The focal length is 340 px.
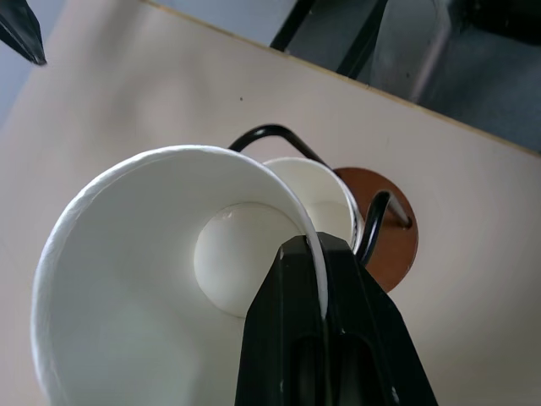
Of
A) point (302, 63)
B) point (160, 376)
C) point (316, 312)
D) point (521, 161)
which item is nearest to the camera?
point (316, 312)

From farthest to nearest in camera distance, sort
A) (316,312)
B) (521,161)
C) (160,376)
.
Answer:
1. (521,161)
2. (160,376)
3. (316,312)

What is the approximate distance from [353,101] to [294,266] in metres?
0.236

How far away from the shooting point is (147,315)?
0.112 metres

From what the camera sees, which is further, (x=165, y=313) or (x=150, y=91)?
(x=150, y=91)

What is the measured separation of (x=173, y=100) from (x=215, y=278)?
0.285m

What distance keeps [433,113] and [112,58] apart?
0.393 m

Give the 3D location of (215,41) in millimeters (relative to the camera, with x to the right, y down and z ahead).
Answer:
(-59, -174, 352)

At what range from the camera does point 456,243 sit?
228mm

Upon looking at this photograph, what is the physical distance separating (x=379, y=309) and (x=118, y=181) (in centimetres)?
6.4

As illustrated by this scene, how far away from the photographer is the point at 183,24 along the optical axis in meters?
0.377

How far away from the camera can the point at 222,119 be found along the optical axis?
0.336 meters

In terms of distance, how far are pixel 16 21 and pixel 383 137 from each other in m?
0.232

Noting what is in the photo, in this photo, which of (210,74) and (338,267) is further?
(210,74)

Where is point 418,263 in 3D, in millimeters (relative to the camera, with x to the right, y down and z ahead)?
(105, 42, 236)

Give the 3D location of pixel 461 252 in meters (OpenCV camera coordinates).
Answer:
(0.130, 0.033, 0.226)

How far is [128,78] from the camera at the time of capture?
1.341ft

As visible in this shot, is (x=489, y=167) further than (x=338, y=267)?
Yes

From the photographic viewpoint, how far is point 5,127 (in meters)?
0.528

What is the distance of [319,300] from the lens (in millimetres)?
65

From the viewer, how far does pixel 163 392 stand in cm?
10.0

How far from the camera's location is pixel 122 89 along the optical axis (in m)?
0.411
